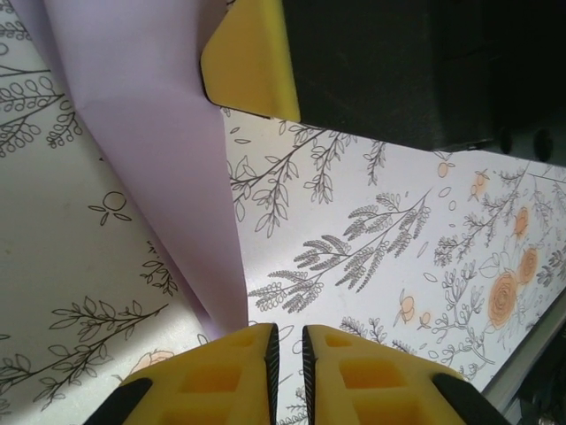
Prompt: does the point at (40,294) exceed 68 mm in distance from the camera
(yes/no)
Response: Yes.

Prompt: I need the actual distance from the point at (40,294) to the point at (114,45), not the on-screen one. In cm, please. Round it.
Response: Approx. 7 cm.

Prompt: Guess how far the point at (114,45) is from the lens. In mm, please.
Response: Approx. 93 mm.

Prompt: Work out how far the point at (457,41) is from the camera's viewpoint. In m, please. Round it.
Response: Approx. 0.07 m.

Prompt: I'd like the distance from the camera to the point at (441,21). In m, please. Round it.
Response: Approx. 0.07 m.

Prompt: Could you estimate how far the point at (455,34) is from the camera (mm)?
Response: Approx. 74 mm.

